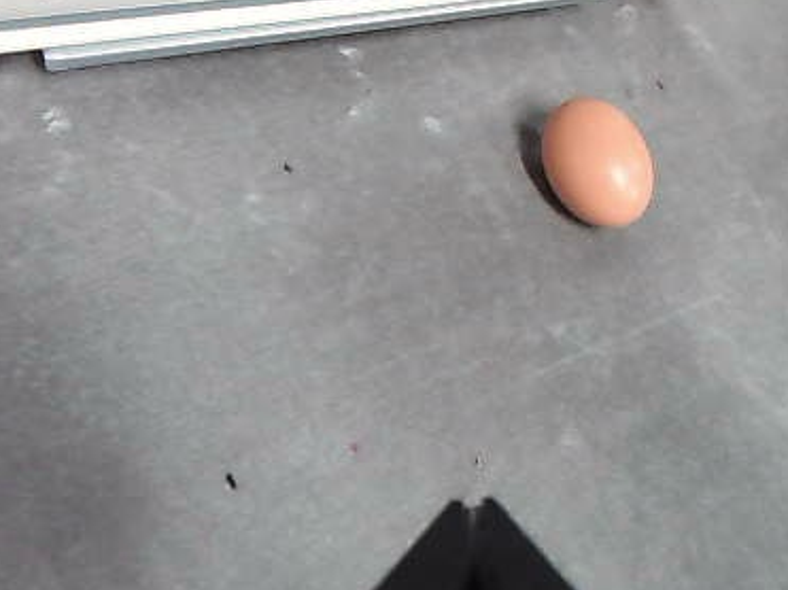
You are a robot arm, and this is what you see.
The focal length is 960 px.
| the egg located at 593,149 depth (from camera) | 15.7 in |
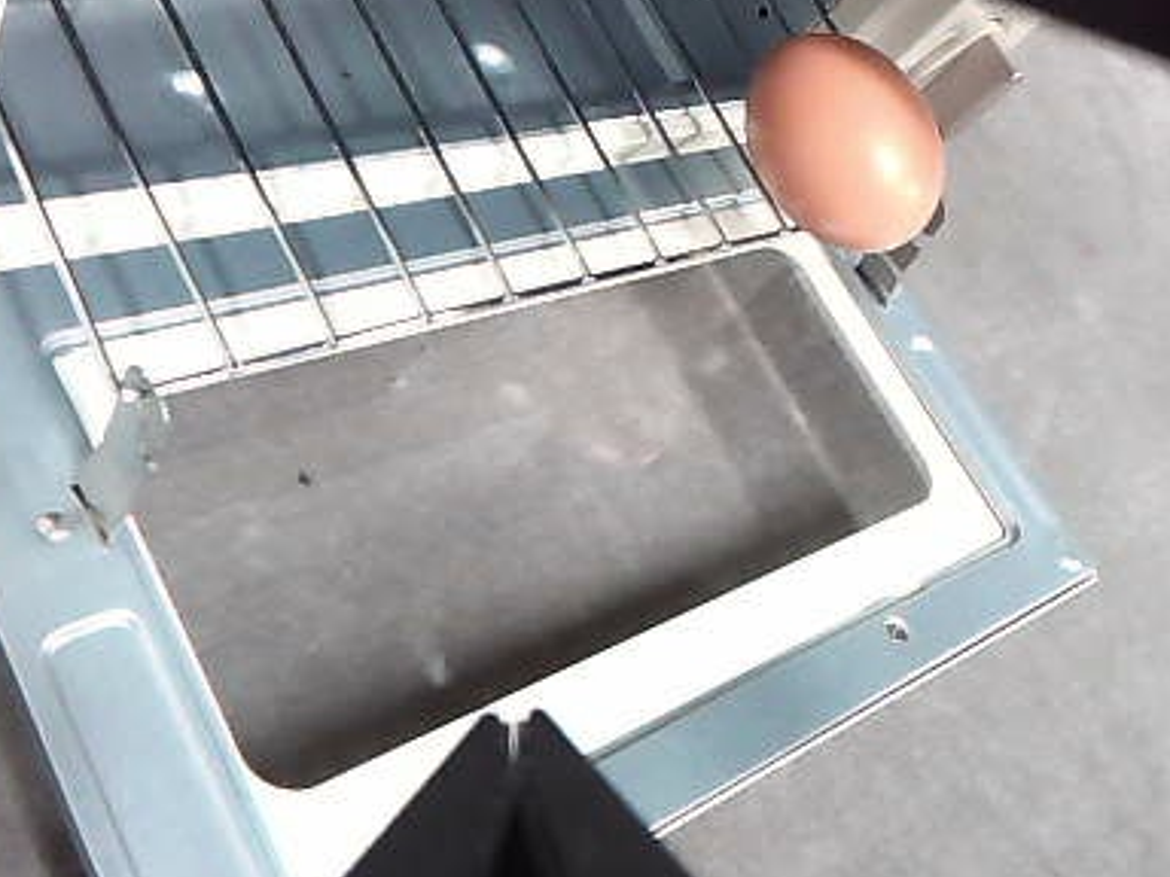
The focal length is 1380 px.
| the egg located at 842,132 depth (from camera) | 12.5 in |
